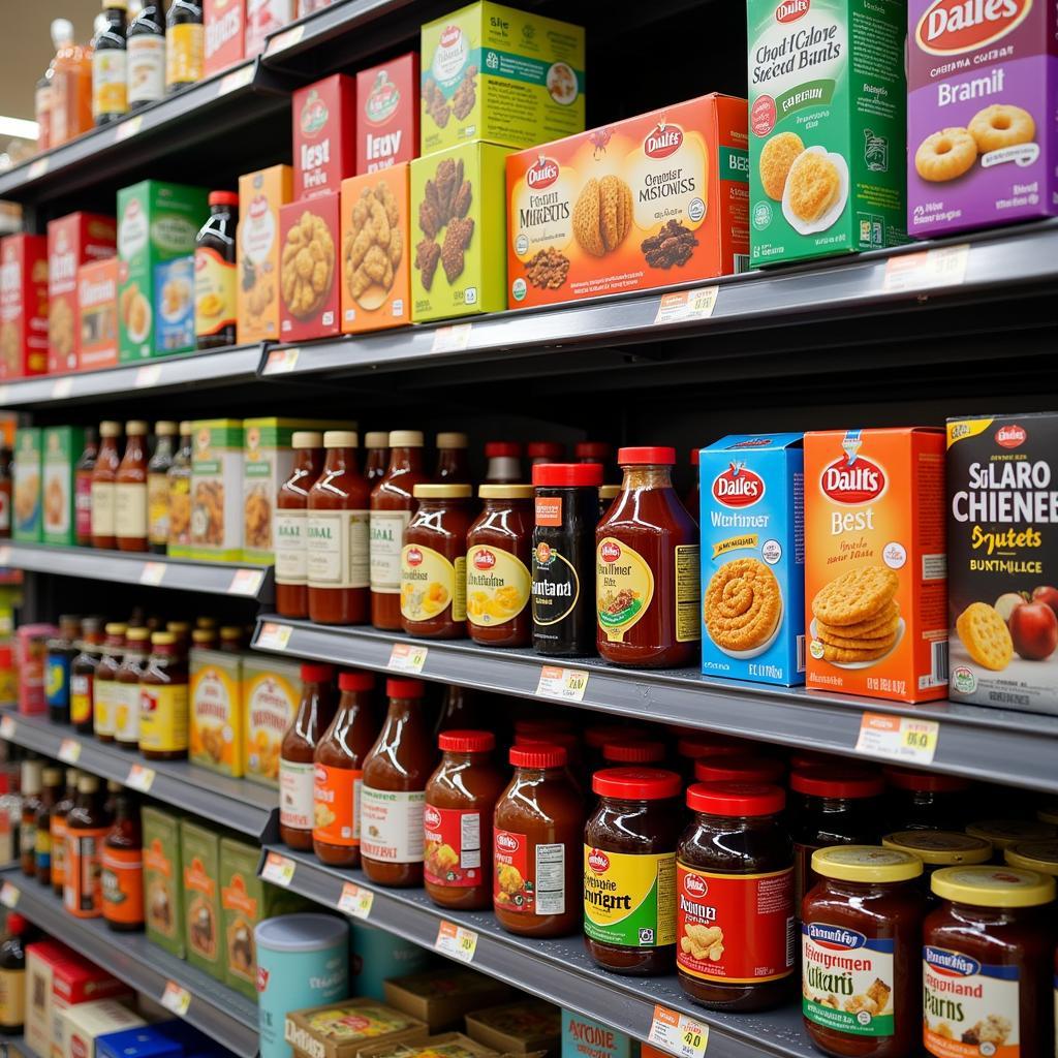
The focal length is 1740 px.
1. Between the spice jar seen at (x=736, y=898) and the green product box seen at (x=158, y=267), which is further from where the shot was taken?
Looks like the green product box.
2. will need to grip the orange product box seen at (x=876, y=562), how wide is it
Maybe 0.10 m.
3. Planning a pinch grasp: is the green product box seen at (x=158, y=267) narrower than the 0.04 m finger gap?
No
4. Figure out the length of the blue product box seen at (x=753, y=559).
Looks like 0.18 m.
